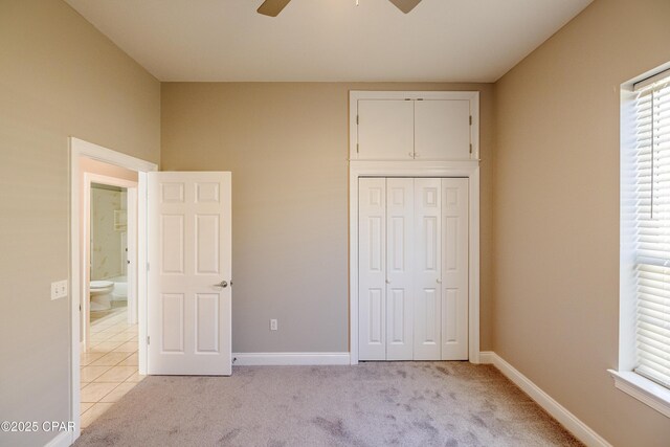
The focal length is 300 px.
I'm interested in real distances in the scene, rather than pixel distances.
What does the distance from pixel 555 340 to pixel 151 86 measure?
13.7ft

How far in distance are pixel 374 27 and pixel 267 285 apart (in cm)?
248

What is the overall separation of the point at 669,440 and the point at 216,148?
3821 mm

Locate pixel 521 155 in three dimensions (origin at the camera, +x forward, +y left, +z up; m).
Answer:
(2.71, -1.67, 0.61)

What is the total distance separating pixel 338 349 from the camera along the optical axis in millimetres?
3158

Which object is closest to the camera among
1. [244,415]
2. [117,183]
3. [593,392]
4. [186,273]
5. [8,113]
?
[8,113]

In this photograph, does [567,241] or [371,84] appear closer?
[567,241]

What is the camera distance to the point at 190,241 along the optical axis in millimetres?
2951

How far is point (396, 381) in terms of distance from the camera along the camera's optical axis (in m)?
2.80

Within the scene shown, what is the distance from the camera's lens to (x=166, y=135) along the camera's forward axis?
3145 mm

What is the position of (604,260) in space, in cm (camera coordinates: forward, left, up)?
(190, -168, -23)

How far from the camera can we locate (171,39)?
2400 millimetres

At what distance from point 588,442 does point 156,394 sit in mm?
3247

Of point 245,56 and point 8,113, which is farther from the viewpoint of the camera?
point 245,56

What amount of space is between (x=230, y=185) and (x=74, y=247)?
127 cm

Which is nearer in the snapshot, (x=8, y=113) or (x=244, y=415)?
(x=8, y=113)

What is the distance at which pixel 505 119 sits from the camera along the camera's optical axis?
9.76 feet

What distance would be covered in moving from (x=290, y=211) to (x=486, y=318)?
2.33 metres

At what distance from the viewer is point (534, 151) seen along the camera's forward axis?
8.35ft

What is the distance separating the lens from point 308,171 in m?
3.15

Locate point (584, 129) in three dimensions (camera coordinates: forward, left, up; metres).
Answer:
(2.03, -1.67, 0.63)

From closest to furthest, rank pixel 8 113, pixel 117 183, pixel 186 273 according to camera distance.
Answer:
pixel 8 113 → pixel 186 273 → pixel 117 183

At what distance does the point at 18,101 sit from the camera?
65.7 inches
